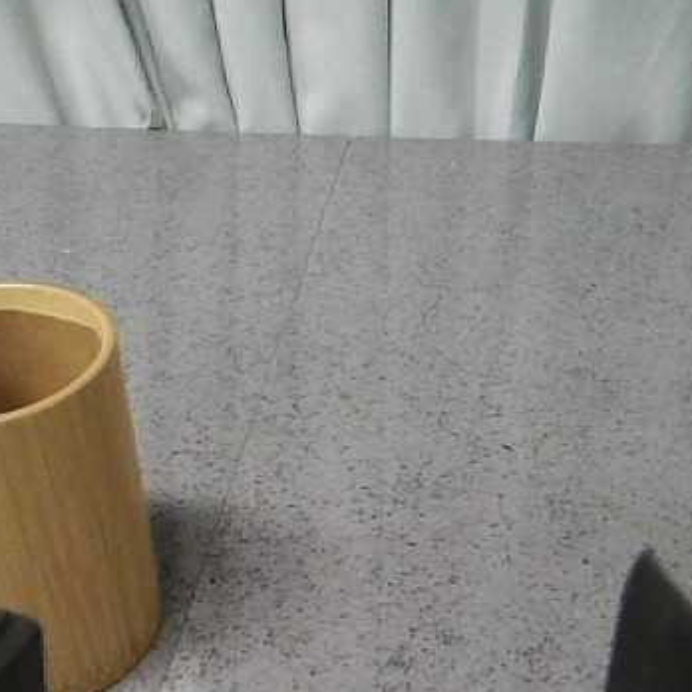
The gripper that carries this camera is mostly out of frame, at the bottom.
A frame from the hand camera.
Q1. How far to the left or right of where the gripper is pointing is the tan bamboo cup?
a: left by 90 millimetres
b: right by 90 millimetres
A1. a: left by 90 millimetres

